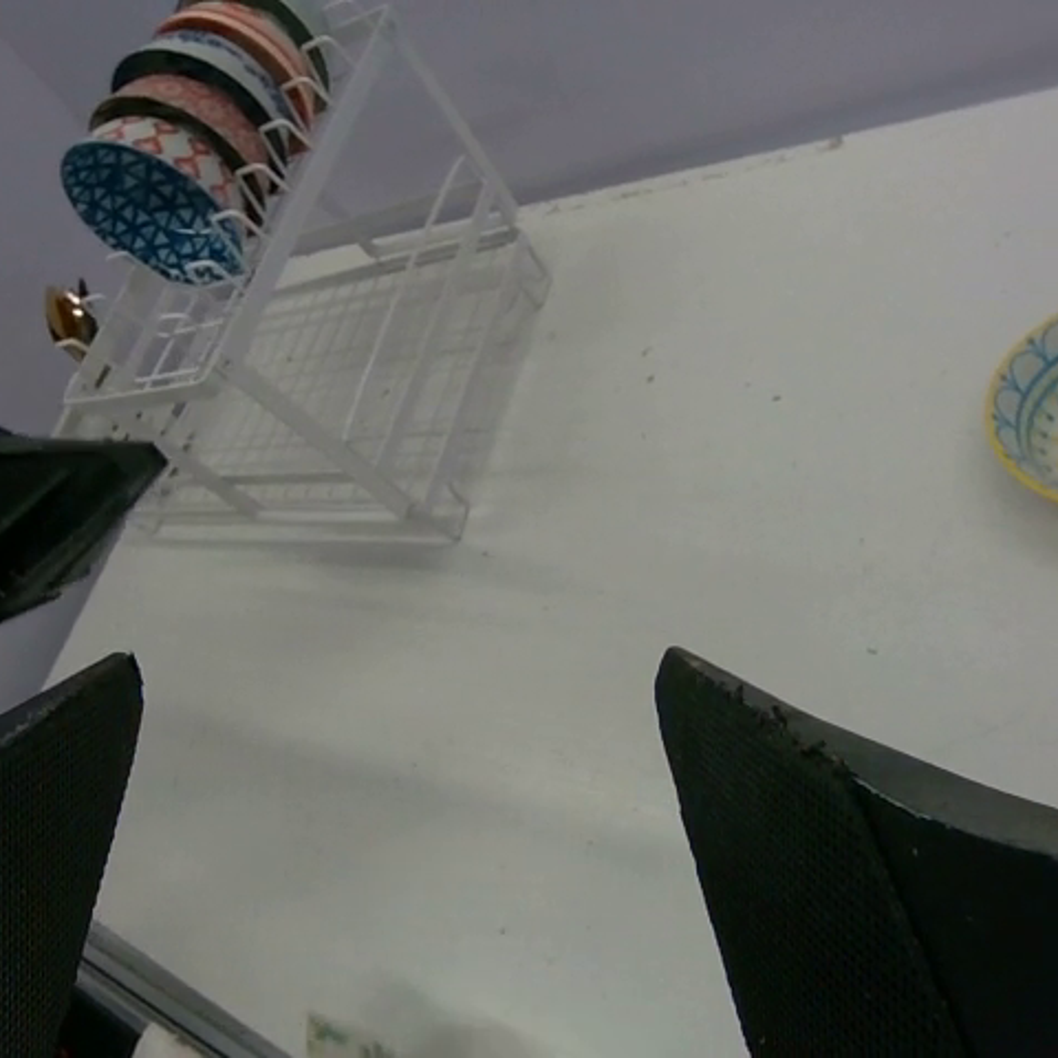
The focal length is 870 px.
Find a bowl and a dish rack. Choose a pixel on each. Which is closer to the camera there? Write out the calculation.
Bowl: at (148, 186), depth ≈ 50.3 cm
Dish rack: at (318, 391), depth ≈ 84.1 cm
Compare the depths: 50.3 < 84.1
Answer: bowl
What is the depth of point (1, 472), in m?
0.328
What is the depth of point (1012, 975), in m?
0.063
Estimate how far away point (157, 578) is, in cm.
84.9
